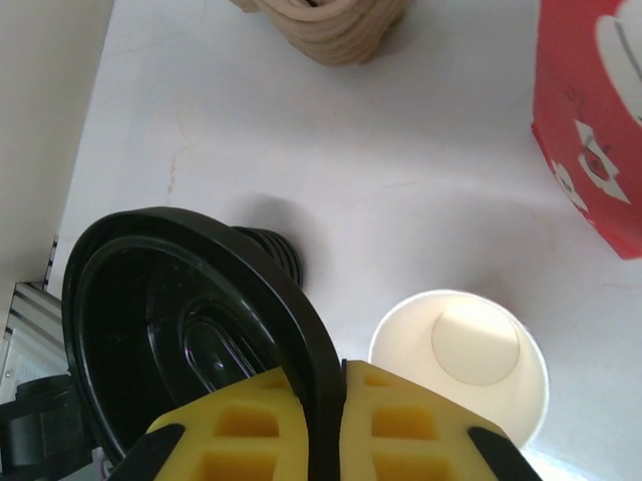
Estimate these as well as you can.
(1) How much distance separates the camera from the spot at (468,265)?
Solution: 30.0 centimeters
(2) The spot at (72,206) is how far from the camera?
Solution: 54.9 centimeters
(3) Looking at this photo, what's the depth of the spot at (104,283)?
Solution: 10.7 centimeters
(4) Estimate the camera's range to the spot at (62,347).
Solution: 53.3 centimeters
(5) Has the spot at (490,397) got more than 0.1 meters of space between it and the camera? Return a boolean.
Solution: true
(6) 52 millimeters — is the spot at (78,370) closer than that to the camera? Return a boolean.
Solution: false
